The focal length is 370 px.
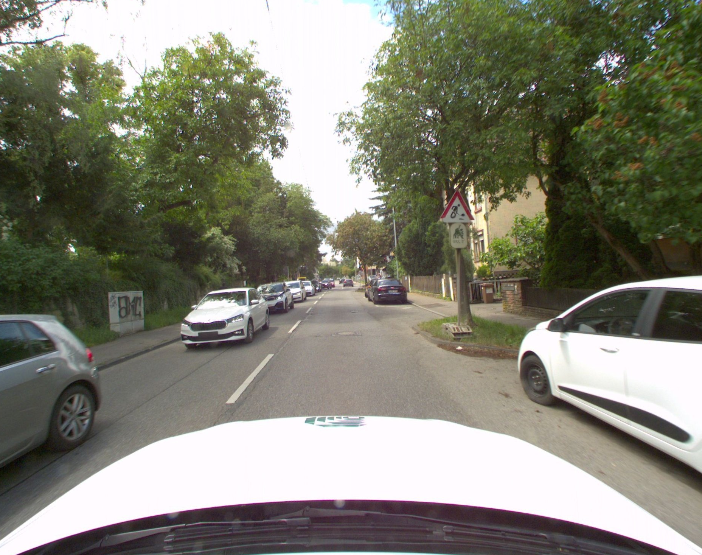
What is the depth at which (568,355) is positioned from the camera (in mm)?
3876

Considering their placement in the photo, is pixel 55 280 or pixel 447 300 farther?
pixel 447 300

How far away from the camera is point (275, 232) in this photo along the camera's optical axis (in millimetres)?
40170

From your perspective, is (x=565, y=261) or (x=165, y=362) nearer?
(x=165, y=362)

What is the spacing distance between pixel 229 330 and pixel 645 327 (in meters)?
7.98

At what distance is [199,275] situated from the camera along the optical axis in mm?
24771

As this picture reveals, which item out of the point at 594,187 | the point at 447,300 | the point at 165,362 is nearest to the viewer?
the point at 594,187

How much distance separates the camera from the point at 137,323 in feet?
40.7

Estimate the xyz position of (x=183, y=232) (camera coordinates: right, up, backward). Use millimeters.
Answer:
(-11049, 2908, -23434)

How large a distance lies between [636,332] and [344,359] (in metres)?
4.64

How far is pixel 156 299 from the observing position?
699 inches

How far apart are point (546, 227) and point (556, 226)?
280 millimetres

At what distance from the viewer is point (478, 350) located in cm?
734

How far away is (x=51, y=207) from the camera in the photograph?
517 inches

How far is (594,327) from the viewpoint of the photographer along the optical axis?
385cm

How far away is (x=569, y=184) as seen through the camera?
22.2 feet

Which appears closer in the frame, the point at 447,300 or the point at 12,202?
the point at 12,202

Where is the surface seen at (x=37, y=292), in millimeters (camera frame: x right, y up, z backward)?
(-9233, -443, -10243)

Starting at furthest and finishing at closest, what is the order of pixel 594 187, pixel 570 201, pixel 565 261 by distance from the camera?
pixel 565 261 → pixel 570 201 → pixel 594 187

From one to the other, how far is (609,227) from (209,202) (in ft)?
62.4

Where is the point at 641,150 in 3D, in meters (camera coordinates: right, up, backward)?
(3.32, 1.44, -4.42)

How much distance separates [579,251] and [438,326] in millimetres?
4697

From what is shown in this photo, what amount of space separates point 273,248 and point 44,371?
3731 cm
